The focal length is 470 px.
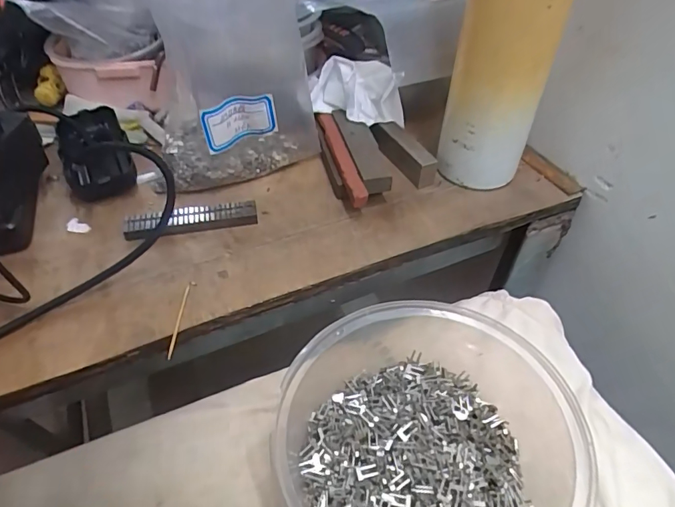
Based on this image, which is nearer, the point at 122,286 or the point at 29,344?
the point at 29,344

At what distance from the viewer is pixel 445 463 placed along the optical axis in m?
0.226

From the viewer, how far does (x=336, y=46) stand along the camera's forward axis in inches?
16.34

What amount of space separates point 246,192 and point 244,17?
153mm

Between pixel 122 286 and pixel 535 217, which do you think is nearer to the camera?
pixel 122 286

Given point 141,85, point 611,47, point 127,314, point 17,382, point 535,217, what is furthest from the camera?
point 141,85

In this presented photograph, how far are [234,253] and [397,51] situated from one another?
206 millimetres

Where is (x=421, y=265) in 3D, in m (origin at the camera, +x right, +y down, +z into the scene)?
(0.067, 0.009, 0.379)

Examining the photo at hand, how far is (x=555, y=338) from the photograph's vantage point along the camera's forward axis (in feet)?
1.113

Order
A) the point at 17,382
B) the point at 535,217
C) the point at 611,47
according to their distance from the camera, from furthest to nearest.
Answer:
the point at 535,217 → the point at 611,47 → the point at 17,382

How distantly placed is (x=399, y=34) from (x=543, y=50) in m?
0.109

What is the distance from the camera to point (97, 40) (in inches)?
16.39

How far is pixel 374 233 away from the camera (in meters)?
0.367

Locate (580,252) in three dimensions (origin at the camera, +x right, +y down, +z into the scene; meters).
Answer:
(0.220, -0.001, 0.430)

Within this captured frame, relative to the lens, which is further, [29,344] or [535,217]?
[535,217]

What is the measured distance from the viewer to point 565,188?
40.8 cm

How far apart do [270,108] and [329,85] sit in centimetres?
8.6

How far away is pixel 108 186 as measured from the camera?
1.241 ft

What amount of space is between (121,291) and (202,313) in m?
0.061

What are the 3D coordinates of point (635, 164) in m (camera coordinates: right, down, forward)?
(0.234, -0.070, 0.372)

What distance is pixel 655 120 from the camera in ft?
1.169

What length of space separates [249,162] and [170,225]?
0.086 m

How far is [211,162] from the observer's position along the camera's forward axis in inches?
15.17
